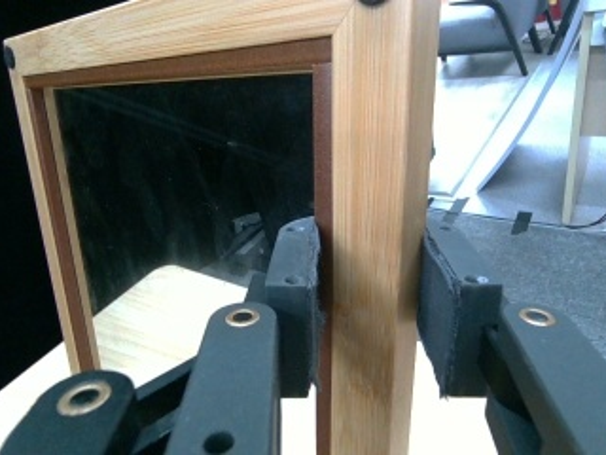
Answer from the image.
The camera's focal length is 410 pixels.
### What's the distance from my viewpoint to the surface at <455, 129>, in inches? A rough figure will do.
88

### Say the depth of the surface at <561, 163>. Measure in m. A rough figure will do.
1.68

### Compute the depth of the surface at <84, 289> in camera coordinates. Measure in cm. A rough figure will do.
25

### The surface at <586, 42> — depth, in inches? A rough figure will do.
42

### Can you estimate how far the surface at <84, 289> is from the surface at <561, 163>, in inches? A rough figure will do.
76

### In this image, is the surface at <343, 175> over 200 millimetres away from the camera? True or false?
false

